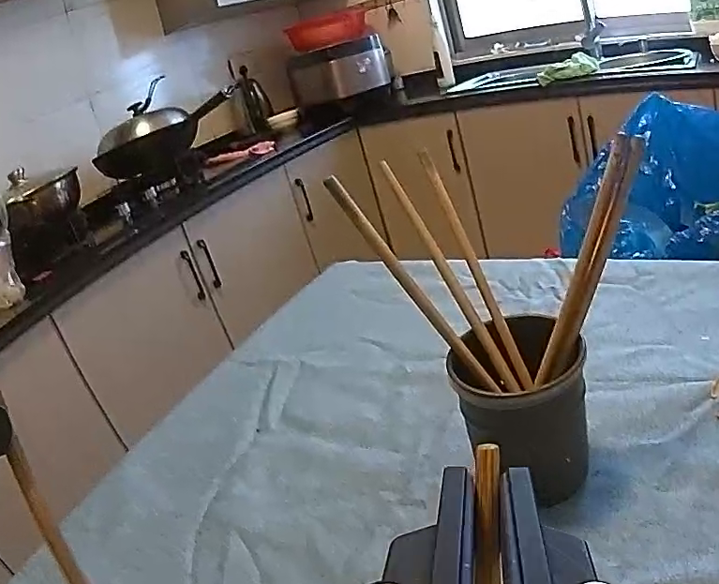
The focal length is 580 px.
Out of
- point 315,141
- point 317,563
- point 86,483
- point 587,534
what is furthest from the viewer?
point 315,141

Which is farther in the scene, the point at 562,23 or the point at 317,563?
the point at 562,23

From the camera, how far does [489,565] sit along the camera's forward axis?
101mm

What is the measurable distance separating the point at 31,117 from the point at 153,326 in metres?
0.797

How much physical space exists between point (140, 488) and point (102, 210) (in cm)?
131.3

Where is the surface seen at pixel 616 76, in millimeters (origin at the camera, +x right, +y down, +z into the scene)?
(639, -576, 1315)

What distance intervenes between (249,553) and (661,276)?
464mm

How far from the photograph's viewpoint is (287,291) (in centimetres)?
158.7

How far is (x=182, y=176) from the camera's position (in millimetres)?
1529

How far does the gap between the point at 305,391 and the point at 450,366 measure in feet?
0.787

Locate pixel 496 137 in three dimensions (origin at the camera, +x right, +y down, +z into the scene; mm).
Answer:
(376, -445, 1570)

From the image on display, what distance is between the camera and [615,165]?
285 millimetres

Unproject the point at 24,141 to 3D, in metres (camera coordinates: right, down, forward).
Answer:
(-0.985, -0.439, 1.423)

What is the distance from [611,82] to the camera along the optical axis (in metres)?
1.310

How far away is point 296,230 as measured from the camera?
5.304 ft

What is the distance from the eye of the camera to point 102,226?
1.422 m

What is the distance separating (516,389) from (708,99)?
126.6 centimetres

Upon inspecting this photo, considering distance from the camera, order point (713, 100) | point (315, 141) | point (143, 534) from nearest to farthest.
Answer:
point (143, 534), point (713, 100), point (315, 141)

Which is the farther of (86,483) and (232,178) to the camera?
(232,178)

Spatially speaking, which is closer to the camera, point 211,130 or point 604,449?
point 604,449

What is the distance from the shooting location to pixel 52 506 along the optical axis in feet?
3.301

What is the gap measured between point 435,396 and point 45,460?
0.916 m

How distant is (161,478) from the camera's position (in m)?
0.480
